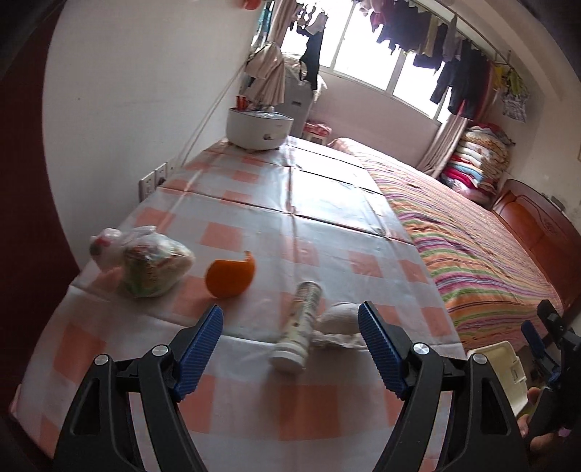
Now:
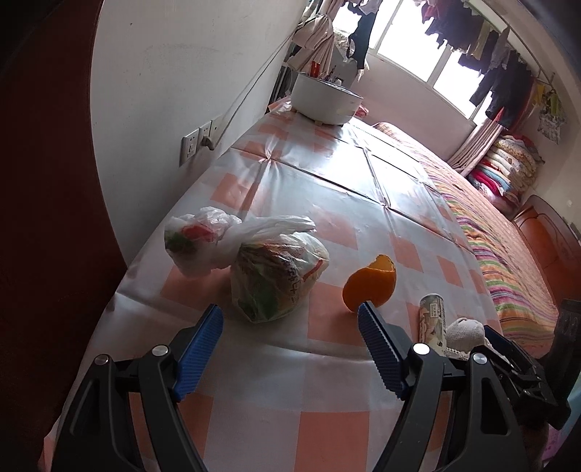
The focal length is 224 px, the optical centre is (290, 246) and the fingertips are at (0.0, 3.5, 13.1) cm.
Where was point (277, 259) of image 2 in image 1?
[139, 254]
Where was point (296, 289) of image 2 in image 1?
[151, 273]
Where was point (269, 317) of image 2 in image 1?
[140, 294]
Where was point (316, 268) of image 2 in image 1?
[169, 261]
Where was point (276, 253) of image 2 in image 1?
[139, 251]
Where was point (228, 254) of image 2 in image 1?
[117, 254]
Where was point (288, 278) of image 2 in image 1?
[145, 265]
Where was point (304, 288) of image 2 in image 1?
[163, 274]
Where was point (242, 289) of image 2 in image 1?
[126, 276]
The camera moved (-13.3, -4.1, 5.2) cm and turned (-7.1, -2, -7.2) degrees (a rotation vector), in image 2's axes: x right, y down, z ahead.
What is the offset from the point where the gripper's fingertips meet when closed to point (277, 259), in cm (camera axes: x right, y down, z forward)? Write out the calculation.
Match in image 1: (139, 254)
Lens distortion: too large to triangulate
Depth by eye ≈ 13.5 cm
Right of the camera = (x - centre x) * depth / focal length = (277 - 290) * 13.5 / 224 = -0.8 cm
Down from the camera = (y - centre y) * depth / focal length = (259 - 246) * 13.5 / 224 = 0.8 cm
Offset = (right, down, depth) - fingertips = (-0.8, 0.8, 13.5) - (0.0, 3.5, 13.1) = (-0.8, -2.7, 0.4) cm
Between the fingers? no
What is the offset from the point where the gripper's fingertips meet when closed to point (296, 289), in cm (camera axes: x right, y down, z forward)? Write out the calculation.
Match in image 1: (151, 273)
Lens distortion: too large to triangulate
Depth by eye ≈ 14.0 cm
Right of the camera = (x - centre x) * depth / focal length = (296 - 290) * 14.0 / 224 = 0.4 cm
Down from the camera = (y - centre y) * depth / focal length = (289 - 246) * 14.0 / 224 = 2.7 cm
Offset = (right, down, depth) - fingertips = (0.4, 2.7, 14.0) - (0.0, 3.5, 13.1) = (0.4, -0.8, 0.9) cm
Between the fingers? maybe
